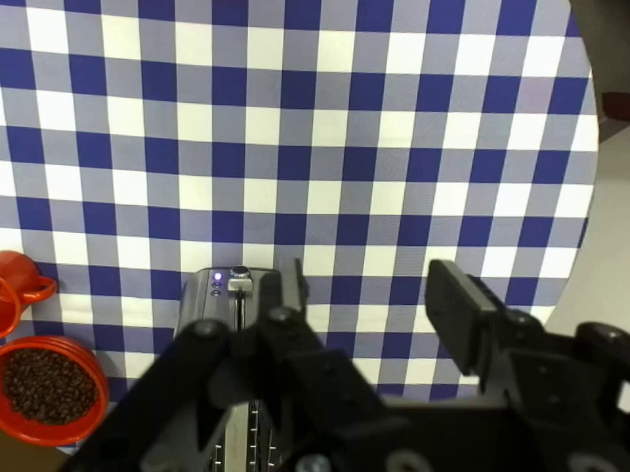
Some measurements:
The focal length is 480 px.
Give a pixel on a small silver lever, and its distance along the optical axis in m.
column 239, row 284, 0.56 m
